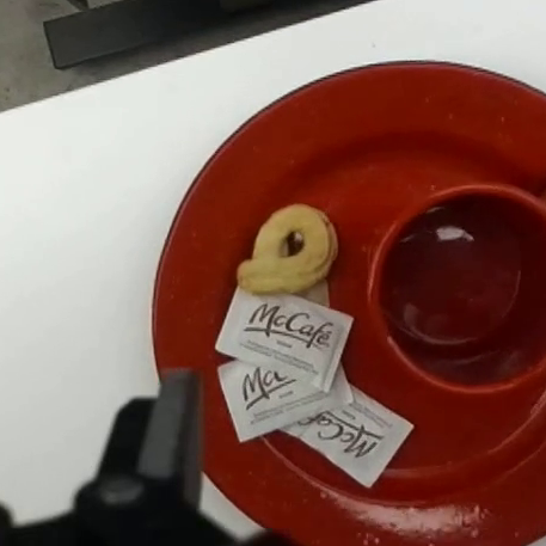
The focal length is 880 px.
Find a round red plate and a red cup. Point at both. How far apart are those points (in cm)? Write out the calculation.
Round red plate: pixel (201, 274), depth ≈ 45.8 cm
Red cup: pixel (478, 286), depth ≈ 45.4 cm
Difference across the image ≈ 14.4 cm
Depth difference = 45.8 - 45.4 = 0.4 cm
Total distance = √(difference across the image² + depth difference²) = √(14.4² + 0.4²) = 14.4 cm
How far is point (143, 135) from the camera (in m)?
0.468
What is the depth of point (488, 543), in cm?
45.8
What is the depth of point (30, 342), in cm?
48.8
